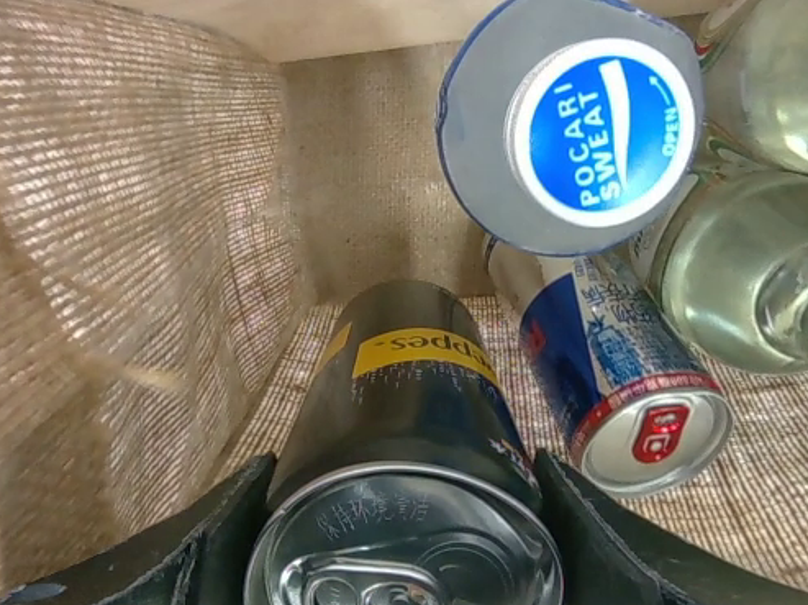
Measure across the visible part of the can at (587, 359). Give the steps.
True size ≈ 4.7 cm
Edge pixels: (539, 381), (665, 326)
Size in the image = √((665 - 539)² + (381 - 326)²) = 137 px
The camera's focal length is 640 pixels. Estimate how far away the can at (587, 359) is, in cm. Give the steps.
Distance from the camera = focal length · true size / size in the image = 640 · 4.7 / 137 = 22.0 cm
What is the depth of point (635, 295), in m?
0.24
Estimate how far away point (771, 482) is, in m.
0.22
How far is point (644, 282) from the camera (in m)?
0.24
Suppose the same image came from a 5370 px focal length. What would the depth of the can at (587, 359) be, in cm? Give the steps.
Distance from the camera = focal length · true size / size in the image = 5370 · 4.7 / 137 = 184.2 cm
